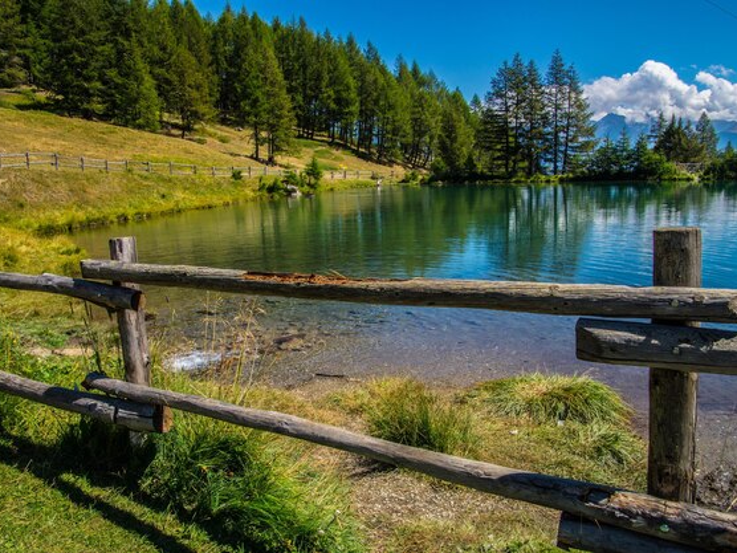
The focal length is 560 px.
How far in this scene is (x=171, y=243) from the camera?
2696cm

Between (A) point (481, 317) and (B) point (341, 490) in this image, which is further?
(A) point (481, 317)

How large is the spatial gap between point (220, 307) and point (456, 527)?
36.3 feet

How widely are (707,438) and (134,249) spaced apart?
683 cm

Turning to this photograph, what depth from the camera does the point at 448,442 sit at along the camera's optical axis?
5.72 m

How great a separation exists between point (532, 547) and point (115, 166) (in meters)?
51.8

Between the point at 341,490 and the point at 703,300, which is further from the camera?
the point at 341,490

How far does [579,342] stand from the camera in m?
3.15

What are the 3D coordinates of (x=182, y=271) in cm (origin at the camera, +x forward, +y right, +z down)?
(450, -149, -4)

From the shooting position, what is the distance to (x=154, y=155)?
6029cm

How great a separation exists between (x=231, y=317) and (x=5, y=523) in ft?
31.4

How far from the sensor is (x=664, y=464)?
306cm

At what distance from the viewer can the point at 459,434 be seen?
19.1ft

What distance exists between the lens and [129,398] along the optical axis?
186 inches

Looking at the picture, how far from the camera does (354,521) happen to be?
4.12 meters

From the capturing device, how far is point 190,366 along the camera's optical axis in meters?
9.90

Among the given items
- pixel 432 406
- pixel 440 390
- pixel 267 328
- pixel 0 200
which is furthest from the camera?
pixel 0 200

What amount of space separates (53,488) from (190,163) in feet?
194

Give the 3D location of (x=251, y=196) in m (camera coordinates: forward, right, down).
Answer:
(56.74, -11.84, -8.03)

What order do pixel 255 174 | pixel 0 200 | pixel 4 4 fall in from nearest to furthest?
pixel 0 200, pixel 255 174, pixel 4 4

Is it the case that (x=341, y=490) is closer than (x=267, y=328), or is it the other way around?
(x=341, y=490)

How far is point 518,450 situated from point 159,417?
12.4 ft

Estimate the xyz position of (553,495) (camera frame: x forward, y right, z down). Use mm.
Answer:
(3168, 1047, 1238)
